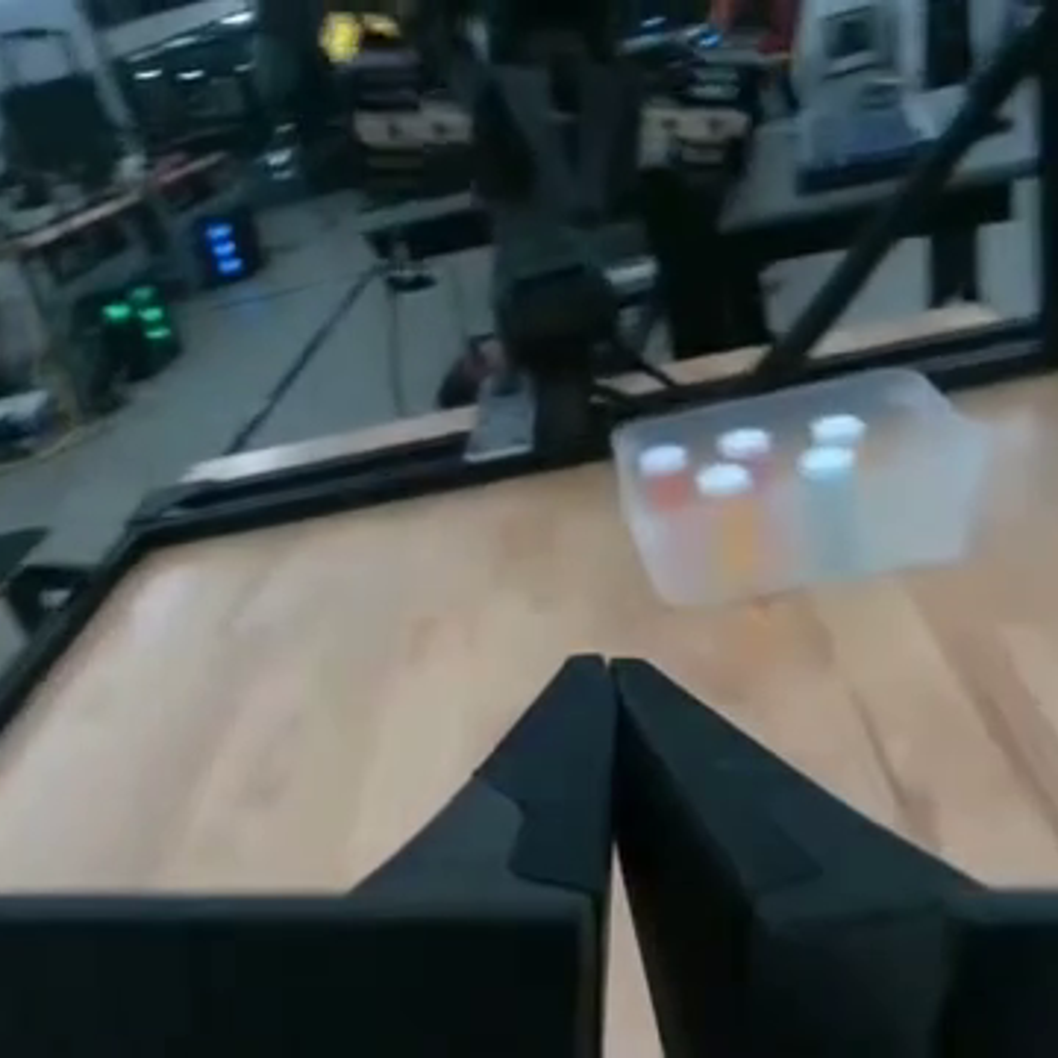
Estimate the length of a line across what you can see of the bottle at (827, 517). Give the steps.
Physical size ≈ 6.9 cm
Edge pixels: (820, 448), (833, 577)
Size in pixels = √((833 − 820)² + (577 − 448)²) = 130 px
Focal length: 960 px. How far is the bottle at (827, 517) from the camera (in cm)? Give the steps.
Distance = focal length × physical size / size in pixels = 960 × 6.9 / 130 = 51.0 cm
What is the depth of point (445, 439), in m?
0.780
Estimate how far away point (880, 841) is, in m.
0.065
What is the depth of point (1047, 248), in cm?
64.5
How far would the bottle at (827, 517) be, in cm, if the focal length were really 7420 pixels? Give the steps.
Distance = focal length × physical size / size in pixels = 7420 × 6.9 / 130 = 393.8 cm
